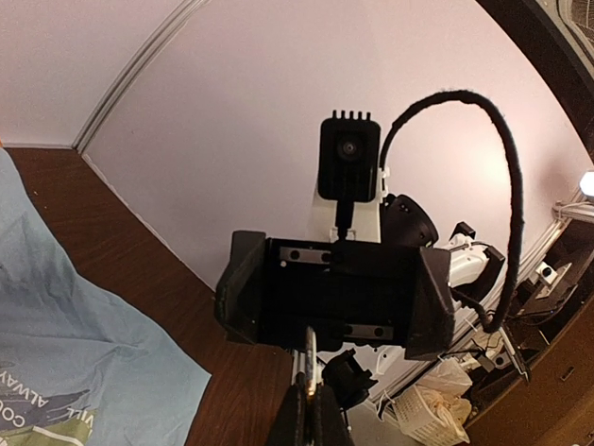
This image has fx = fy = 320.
**Question:** Would the spot at pixel <482, 22> be farther from the viewpoint than the spot at pixel <72, 378>? Yes or no?
**Answer:** yes

**Question:** What's the depth to the spot at pixel <99, 67>? Tell me briefly.
**Answer:** About 0.541m from the camera.

**Question:** Which is the far one, the spot at pixel <48, 285> or the spot at pixel <336, 385>? Tell me briefly.
**Answer:** The more distant is the spot at pixel <336, 385>.

**Question:** Work out how far the spot at pixel <72, 378> is from the spot at pixel <482, 22>. Tell me briefly.
**Answer:** Close to 1.013m.

**Question:** Report the point-to-point distance between the spot at pixel <336, 385> and the spot at pixel <251, 206>. Tell me briefly.
**Answer:** That's roughly 0.403m.

**Question:** Seen from the camera, which is farther off, the spot at pixel <101, 365> or the spot at pixel <251, 206>? Tell me briefly.
**Answer:** The spot at pixel <251, 206> is more distant.

